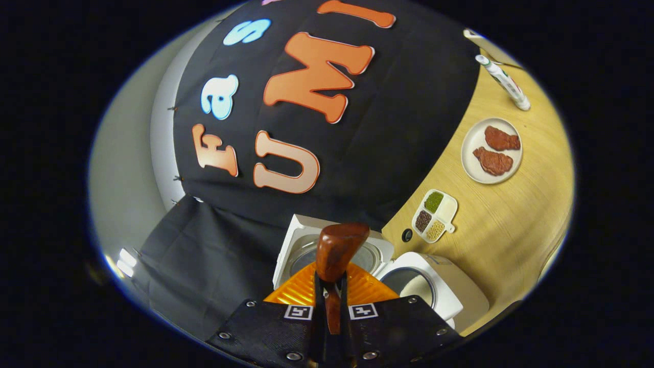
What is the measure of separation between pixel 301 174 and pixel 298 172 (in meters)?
0.017

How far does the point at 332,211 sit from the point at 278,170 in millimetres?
327

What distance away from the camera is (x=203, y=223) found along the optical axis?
30.46 inches

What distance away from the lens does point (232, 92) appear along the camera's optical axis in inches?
17.17

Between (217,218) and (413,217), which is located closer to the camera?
(413,217)

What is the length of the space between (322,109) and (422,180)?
52.0 centimetres

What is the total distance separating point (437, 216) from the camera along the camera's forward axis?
425 millimetres

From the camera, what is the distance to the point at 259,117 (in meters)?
0.504

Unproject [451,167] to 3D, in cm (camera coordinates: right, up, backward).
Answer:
(41.7, 7.8, -43.4)

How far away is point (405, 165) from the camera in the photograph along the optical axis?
0.592 meters

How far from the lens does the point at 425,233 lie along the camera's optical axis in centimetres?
45.5

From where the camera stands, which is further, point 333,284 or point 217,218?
point 217,218

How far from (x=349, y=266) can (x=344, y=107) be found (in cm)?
50.6

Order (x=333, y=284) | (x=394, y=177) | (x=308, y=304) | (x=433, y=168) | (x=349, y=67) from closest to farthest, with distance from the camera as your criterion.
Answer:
(x=308, y=304) < (x=333, y=284) < (x=349, y=67) < (x=433, y=168) < (x=394, y=177)

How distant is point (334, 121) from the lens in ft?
1.658

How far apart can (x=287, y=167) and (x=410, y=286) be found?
0.650 metres

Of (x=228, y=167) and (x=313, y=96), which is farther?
(x=228, y=167)

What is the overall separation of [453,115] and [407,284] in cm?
67.4

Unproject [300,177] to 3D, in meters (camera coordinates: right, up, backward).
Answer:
(-0.115, 0.048, -0.669)

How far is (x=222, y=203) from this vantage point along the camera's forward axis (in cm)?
78.9

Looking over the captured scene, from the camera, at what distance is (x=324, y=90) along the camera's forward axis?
435 millimetres

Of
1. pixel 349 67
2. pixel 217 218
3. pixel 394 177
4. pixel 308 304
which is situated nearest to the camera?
pixel 308 304

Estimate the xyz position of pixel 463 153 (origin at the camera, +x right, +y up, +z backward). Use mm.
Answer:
(423, 122, -375)
